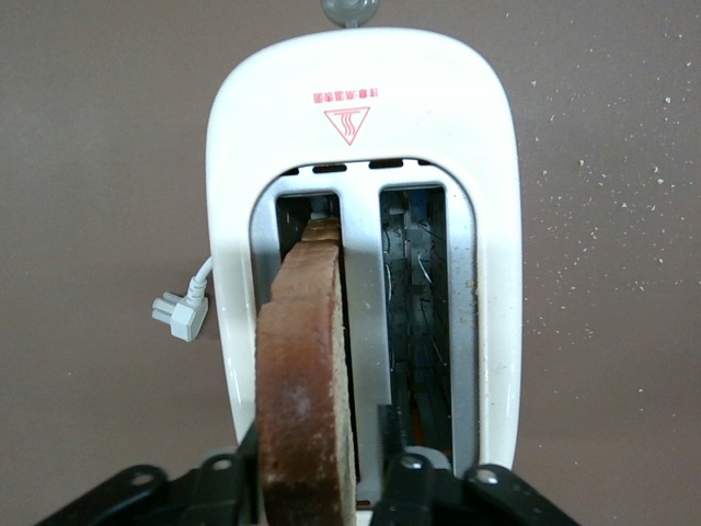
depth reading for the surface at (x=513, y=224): 0.164 m
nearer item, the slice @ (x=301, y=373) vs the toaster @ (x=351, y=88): the slice
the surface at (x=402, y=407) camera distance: 0.194 m
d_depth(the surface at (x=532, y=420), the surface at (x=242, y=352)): 0.168 m
